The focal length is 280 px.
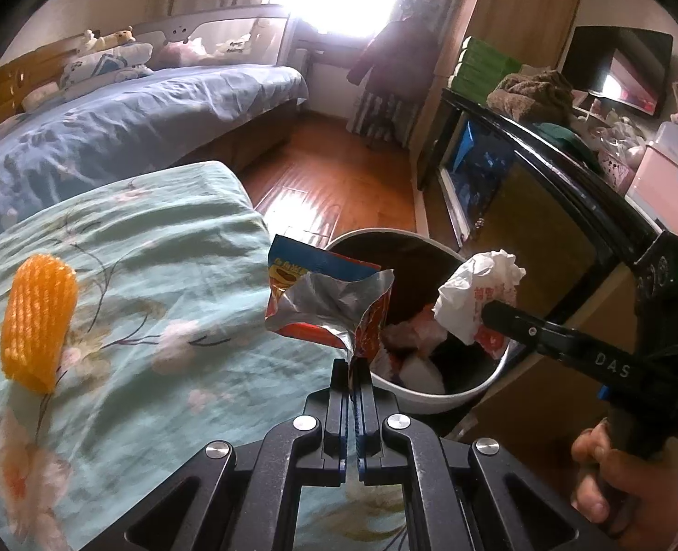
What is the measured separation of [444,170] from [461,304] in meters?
1.063

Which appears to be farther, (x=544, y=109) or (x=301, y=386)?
(x=544, y=109)

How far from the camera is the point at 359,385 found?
0.097 meters

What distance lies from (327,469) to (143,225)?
24.3 cm

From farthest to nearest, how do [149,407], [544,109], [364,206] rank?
[364,206]
[544,109]
[149,407]

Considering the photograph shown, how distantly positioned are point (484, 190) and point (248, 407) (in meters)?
0.747

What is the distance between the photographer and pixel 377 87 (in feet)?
5.477

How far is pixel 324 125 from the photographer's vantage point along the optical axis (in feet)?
7.109

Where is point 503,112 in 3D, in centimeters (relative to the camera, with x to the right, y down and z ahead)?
(57.9, -60.3, 77.7)

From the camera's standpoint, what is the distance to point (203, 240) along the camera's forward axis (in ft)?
0.677

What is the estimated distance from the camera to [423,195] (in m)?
1.256

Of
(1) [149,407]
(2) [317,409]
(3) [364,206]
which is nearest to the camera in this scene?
(2) [317,409]

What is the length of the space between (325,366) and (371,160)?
5.943ft

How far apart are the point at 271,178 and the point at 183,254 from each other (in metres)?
1.200

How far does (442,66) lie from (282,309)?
1925mm

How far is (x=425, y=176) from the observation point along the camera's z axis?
4.002 ft

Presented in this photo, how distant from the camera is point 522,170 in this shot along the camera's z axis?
44.0 centimetres

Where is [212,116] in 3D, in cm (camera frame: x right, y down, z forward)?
(-38.6, -48.9, 70.7)

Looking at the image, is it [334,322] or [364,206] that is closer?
[334,322]

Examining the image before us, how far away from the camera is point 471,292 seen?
0.508ft

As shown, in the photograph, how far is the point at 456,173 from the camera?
930 mm

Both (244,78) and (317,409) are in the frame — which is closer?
(317,409)

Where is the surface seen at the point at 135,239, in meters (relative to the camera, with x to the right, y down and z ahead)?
(-0.172, -0.033, 0.195)
